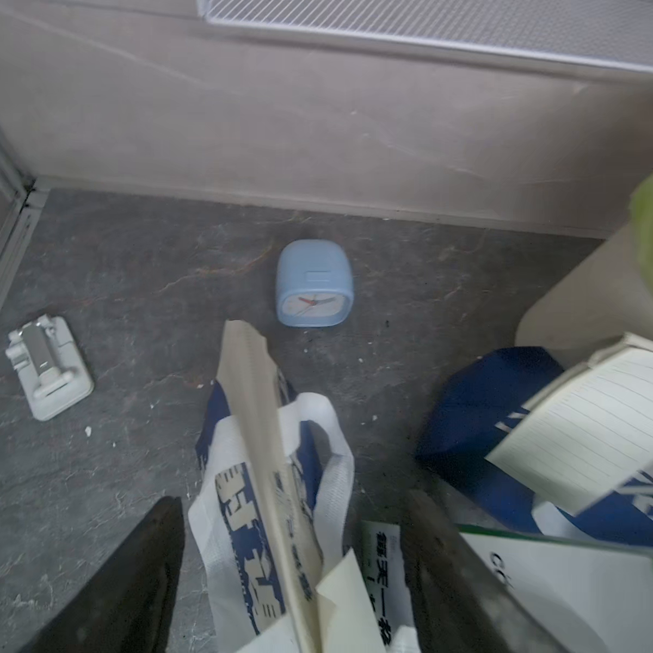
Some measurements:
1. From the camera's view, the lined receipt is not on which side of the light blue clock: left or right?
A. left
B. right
A
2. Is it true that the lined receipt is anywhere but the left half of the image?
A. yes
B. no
A
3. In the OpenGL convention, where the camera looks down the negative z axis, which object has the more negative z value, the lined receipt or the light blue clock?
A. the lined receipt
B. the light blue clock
B
